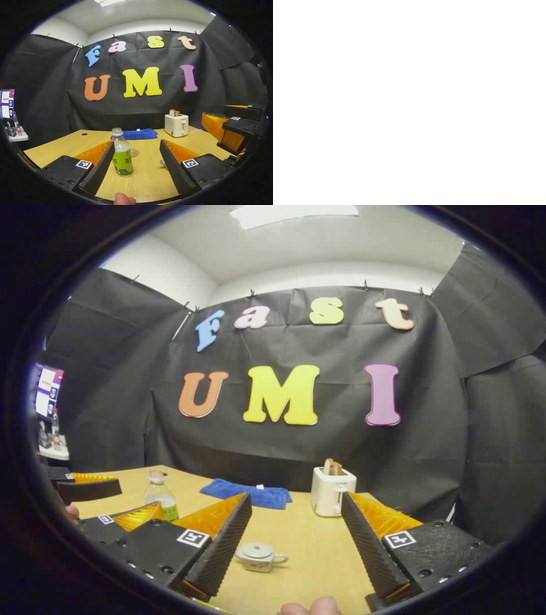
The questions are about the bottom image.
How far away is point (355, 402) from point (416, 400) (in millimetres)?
293

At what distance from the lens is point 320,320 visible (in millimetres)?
913

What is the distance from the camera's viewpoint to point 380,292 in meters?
0.836

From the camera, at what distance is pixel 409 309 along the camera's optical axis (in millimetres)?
706

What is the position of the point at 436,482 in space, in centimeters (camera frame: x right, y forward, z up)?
(69.3, 47.7, -36.1)

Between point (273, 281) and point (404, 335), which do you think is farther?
point (273, 281)

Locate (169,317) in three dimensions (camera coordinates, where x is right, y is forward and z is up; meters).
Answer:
(-0.925, 1.157, 0.883)

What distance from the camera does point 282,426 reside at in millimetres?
804

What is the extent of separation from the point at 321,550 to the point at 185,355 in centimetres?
137.5

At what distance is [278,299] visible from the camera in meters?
1.069

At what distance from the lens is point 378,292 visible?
84.2cm

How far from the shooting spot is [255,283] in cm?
187.4

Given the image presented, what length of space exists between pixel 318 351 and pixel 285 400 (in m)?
0.336

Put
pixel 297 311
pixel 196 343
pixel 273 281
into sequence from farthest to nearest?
1. pixel 273 281
2. pixel 196 343
3. pixel 297 311

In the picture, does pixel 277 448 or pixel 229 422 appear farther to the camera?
pixel 229 422

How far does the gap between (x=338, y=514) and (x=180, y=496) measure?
556 millimetres

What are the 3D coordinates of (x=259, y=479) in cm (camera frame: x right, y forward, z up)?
(-7.1, 78.3, -36.4)

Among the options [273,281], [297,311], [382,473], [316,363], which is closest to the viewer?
[382,473]

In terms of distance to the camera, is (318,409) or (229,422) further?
(229,422)

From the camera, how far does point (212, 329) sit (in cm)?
115.2

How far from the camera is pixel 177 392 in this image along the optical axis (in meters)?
1.036

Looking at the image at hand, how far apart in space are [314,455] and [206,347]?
1.010 meters

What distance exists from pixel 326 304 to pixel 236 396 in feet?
2.817
